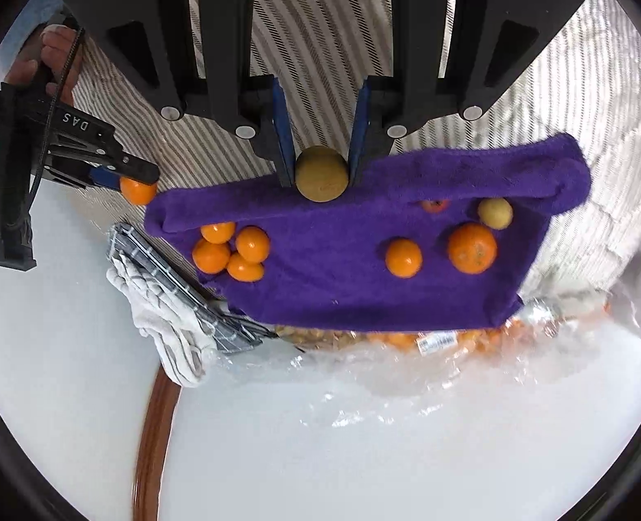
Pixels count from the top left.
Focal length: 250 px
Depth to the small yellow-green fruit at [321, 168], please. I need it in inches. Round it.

Around 4in.

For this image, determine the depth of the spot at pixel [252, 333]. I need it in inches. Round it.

Around 18in.

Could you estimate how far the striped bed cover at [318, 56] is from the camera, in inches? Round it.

Around 4in.

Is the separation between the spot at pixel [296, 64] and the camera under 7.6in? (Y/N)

Y.

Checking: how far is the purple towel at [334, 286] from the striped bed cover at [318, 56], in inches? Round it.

Around 9in.

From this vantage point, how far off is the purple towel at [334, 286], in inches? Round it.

Around 11in.

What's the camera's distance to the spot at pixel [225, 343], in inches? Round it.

Around 17in.

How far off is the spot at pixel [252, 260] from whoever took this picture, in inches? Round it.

Around 9in.

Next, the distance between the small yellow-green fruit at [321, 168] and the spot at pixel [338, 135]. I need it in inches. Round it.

Around 2in.

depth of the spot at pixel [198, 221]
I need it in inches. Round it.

Around 8in.

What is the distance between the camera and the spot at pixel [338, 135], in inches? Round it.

Around 6in.

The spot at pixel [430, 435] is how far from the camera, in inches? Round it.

Around 12in.

